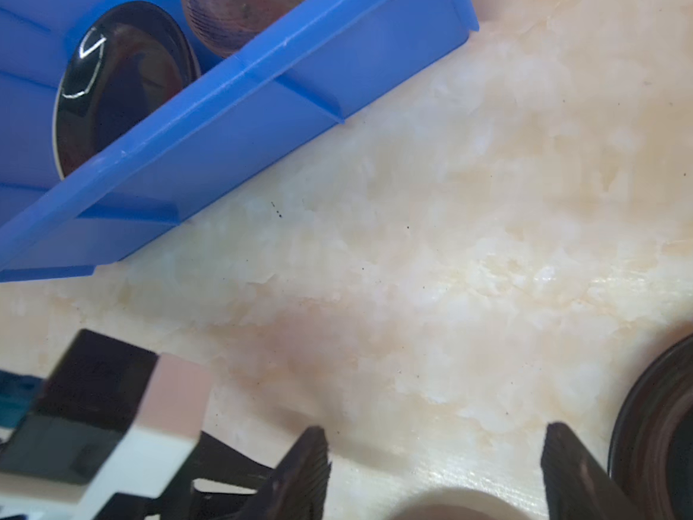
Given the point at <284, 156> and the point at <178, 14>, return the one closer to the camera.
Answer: The point at <284, 156>.
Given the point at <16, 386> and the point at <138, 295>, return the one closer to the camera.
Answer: The point at <16, 386>.
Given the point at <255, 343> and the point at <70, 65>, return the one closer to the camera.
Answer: The point at <255, 343>.
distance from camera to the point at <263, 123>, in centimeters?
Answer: 23.8 cm.
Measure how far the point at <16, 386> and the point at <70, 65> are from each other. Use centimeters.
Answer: 30.0 cm.
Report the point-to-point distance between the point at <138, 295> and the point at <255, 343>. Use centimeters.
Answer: 12.2 cm.
